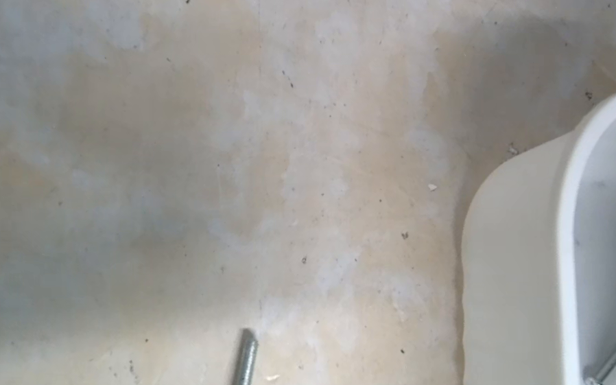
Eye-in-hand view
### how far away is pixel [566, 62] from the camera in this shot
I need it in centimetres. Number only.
22.5

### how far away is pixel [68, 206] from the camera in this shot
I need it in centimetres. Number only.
15.7

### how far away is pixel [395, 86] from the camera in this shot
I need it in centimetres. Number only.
19.7

